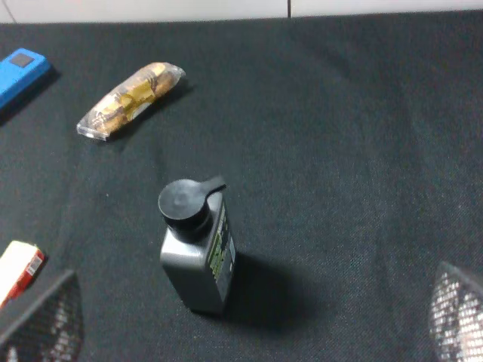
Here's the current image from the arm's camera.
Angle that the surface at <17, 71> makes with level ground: 2 deg
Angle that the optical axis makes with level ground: 53 deg
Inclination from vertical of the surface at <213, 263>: 1 deg
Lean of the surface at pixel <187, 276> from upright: 1 deg
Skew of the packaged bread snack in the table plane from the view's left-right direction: 41 deg
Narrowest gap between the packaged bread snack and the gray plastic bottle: 203 millimetres
